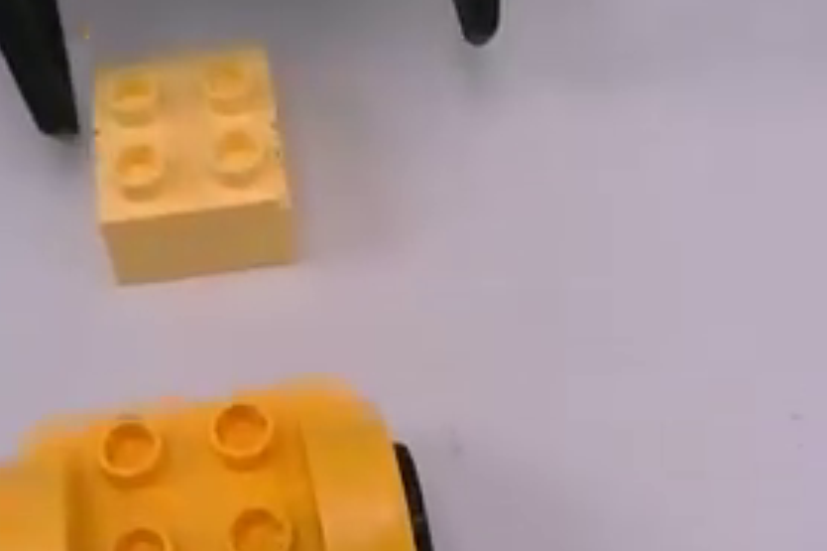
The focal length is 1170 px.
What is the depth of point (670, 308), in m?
0.198
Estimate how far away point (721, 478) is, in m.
0.181
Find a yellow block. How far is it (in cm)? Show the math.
Pixel: (191, 159)
Endpoints: (173, 61), (204, 273)
Apparent size = sqrt((204 - 173)^2 + (273 - 61)^2) = 214 px
Real size: about 3.8 cm
Distance = focal length * real size / apparent size = 1170 * 3.8 / 214 = 20.8 cm
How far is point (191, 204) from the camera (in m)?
0.193
